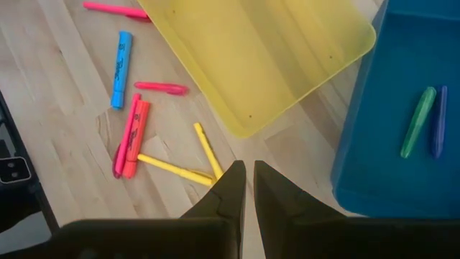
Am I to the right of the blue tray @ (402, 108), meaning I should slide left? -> Nope
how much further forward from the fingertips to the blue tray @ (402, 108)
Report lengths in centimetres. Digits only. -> 18.5
